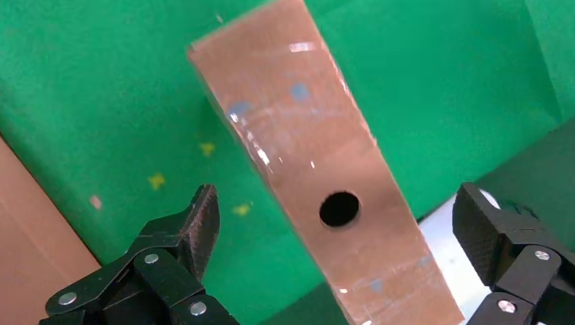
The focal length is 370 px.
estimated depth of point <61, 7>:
31.1 centimeters
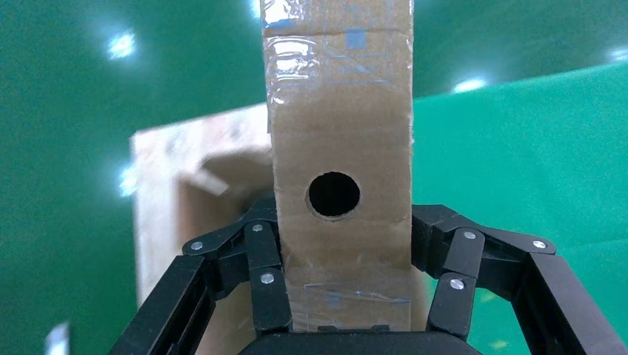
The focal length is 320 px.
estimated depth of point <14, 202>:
61.6 centimeters
